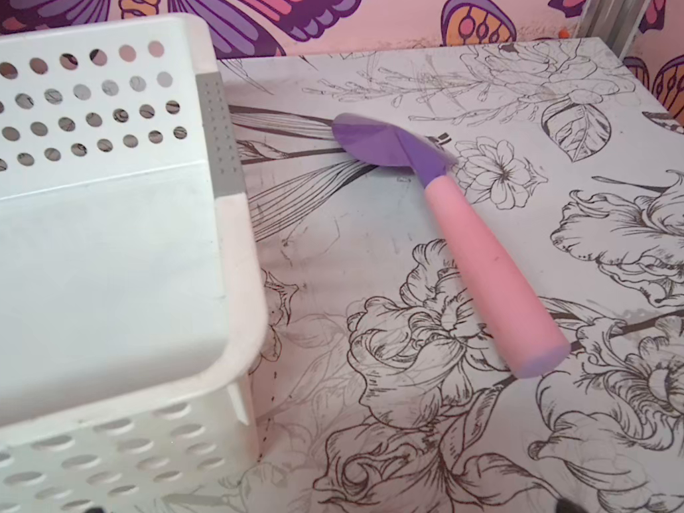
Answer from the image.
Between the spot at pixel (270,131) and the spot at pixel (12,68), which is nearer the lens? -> The spot at pixel (12,68).
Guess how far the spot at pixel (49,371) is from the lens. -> About 192 millimetres.
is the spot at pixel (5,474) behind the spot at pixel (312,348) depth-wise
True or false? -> False.
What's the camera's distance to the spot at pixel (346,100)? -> About 339 millimetres.
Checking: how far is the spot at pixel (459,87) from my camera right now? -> About 349 millimetres.
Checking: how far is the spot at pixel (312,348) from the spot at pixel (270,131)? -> About 166 millimetres.
